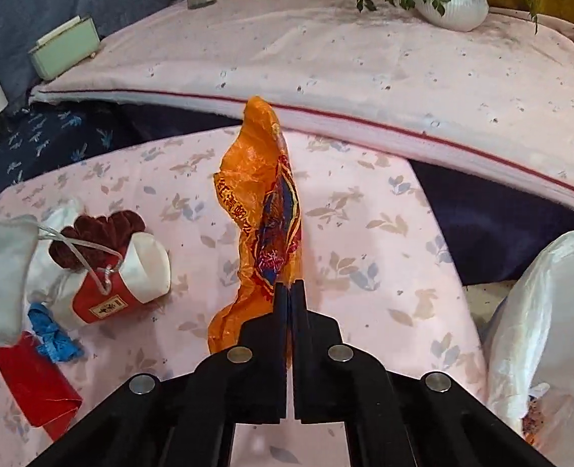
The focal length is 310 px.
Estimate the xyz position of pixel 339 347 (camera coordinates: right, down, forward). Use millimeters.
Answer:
(14, 32, 83)

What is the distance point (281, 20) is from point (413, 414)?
64.8 centimetres

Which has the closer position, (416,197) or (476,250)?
(416,197)

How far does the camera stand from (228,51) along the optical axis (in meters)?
0.439

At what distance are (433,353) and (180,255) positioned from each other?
206mm

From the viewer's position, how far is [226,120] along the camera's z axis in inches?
14.39

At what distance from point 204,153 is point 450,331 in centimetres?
29.2

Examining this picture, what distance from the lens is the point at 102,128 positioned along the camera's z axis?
0.600 meters

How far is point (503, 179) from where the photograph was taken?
247 mm

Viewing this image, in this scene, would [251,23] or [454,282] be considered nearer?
[454,282]

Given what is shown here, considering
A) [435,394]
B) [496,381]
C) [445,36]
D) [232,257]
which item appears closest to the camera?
[435,394]

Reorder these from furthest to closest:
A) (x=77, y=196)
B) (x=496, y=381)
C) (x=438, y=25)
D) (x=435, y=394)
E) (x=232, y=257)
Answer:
(x=438, y=25)
(x=77, y=196)
(x=232, y=257)
(x=496, y=381)
(x=435, y=394)

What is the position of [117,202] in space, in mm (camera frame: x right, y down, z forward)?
(-182, -32, 301)

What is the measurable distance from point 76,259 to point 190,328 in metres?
0.107

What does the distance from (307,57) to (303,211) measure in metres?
0.252

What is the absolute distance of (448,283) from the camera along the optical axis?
207 mm

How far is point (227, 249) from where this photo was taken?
0.818 ft

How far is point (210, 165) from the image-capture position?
0.315m

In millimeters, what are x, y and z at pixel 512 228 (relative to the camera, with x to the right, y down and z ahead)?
(394, -2, 444)

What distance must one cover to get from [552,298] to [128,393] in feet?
0.791

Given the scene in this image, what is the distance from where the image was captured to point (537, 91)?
304 mm

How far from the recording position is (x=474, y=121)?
0.262 m

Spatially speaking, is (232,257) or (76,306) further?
(232,257)
